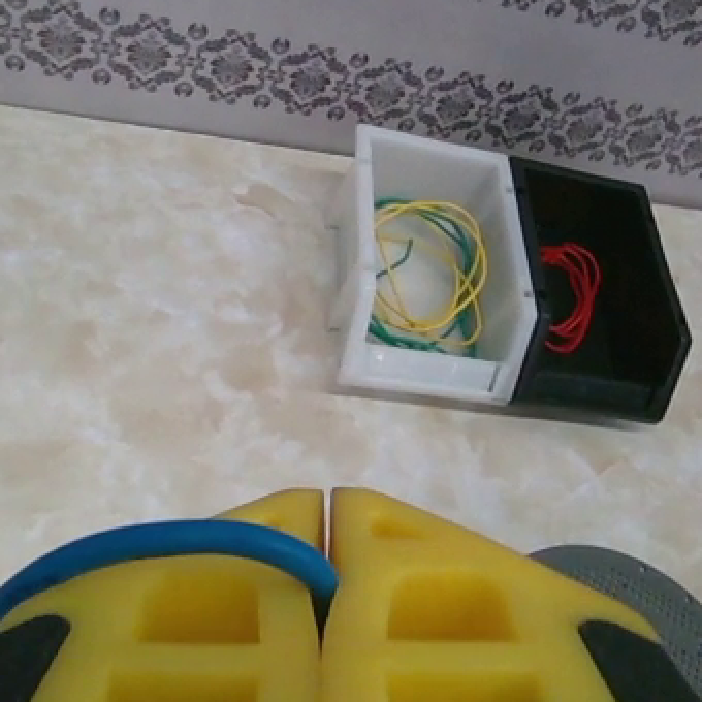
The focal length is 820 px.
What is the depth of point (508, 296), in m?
0.557
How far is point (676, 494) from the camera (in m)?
0.580
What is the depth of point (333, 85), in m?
0.616
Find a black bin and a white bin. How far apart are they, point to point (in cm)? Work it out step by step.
Black bin: at (622, 374), depth ~ 61.2 cm
White bin: at (397, 166), depth ~ 60.5 cm
Offset in the image plane ~ 23.2 cm
Depth offset = 61.2 - 60.5 = 0.7 cm
Straight-line distance = sqrt(offset in the image plane**2 + depth offset**2) = sqrt(23.2**2 + 0.7**2) = 23.2 cm
